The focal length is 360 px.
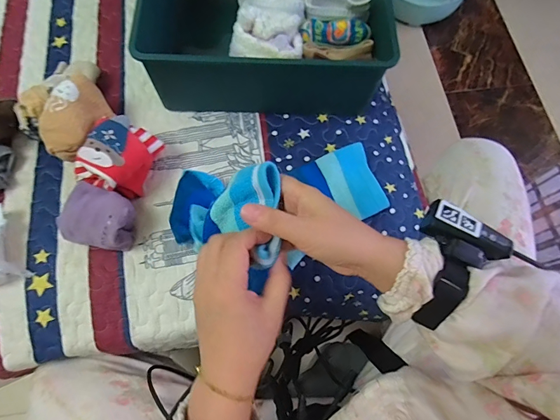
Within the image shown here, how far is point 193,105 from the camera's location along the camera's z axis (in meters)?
0.495

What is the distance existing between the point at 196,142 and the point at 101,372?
31.5 centimetres

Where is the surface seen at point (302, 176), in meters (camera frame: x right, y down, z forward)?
(0.029, -0.043, 0.464)

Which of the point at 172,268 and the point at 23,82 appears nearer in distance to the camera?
the point at 172,268

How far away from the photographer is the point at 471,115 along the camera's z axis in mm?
1034

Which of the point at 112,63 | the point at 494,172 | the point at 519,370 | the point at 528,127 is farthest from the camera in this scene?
the point at 528,127

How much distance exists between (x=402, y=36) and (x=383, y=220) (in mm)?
880

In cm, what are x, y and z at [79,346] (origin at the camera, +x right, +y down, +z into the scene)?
(-23.7, 16.1, 42.1)

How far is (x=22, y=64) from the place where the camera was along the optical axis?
522mm

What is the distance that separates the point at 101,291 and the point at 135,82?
29.5cm

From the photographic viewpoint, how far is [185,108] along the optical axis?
498mm

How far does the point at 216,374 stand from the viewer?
275 millimetres

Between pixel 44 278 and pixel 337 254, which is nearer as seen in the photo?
pixel 337 254

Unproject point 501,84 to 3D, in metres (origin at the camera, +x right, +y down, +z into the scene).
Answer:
(0.672, -0.383, 1.082)

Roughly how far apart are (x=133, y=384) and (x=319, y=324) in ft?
0.891

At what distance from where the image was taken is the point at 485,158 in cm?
47.4

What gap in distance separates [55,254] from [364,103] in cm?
43.7

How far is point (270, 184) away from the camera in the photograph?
1.051 ft

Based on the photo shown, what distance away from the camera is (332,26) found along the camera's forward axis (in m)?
0.452

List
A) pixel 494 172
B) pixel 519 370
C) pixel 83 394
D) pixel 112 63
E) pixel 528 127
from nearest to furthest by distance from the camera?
1. pixel 519 370
2. pixel 83 394
3. pixel 494 172
4. pixel 112 63
5. pixel 528 127

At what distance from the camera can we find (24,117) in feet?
1.439

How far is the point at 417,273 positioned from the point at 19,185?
19.14 inches
